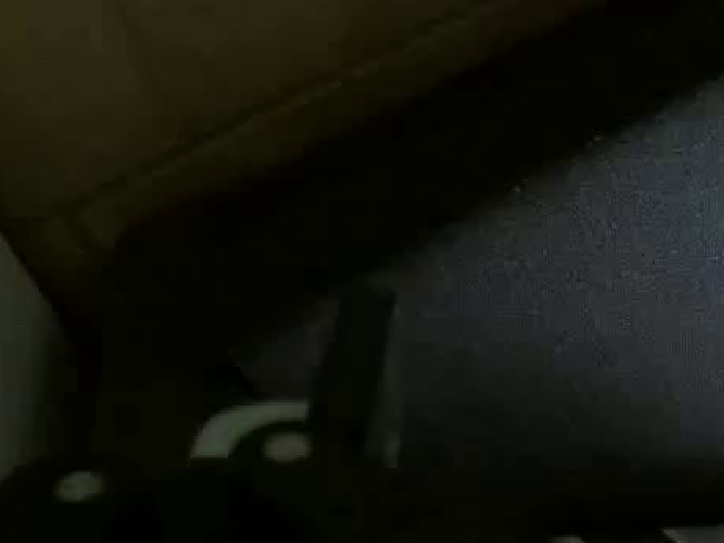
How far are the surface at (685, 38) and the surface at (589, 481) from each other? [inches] 12.5
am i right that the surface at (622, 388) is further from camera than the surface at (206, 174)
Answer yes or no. no
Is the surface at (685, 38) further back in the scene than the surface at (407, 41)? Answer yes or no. no
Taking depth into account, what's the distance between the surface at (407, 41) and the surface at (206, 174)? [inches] 8.7
